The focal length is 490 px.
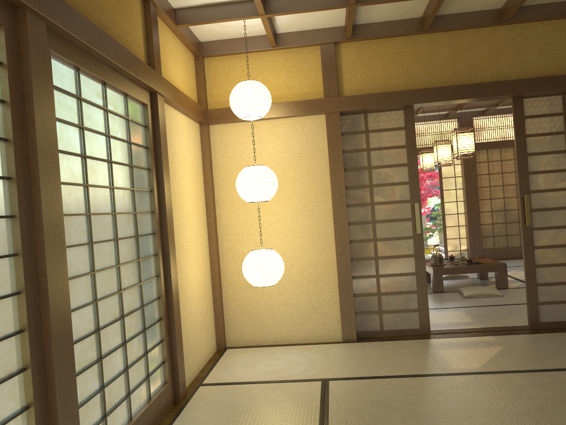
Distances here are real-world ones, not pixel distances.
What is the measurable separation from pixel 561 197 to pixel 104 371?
14.2 ft

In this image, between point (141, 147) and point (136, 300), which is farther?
point (141, 147)

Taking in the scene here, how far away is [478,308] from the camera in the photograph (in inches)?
225

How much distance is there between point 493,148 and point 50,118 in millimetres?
9315

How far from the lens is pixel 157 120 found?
351cm

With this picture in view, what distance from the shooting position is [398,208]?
16.0 ft

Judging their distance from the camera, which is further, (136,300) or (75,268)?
(136,300)

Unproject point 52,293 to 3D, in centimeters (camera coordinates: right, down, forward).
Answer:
(-96, 33, 204)

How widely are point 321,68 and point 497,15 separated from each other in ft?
5.53

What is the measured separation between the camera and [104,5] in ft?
9.40

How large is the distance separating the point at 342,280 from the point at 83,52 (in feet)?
10.2

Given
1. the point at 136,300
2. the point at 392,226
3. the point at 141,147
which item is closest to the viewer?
the point at 136,300

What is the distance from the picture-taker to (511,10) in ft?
14.2

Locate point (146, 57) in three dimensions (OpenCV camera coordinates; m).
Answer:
(-0.97, -1.10, 3.48)

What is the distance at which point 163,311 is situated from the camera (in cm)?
342

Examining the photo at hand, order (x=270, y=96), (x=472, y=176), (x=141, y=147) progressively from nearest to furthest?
1. (x=141, y=147)
2. (x=270, y=96)
3. (x=472, y=176)

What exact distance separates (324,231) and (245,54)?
191cm

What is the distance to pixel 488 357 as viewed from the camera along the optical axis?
396 cm

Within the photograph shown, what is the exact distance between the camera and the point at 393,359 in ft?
13.5

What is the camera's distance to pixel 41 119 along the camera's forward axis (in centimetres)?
205

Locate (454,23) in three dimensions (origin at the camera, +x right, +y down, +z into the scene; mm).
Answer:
(1605, -1771, 4600)

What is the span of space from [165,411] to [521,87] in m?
4.10

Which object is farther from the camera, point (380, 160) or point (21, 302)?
point (380, 160)
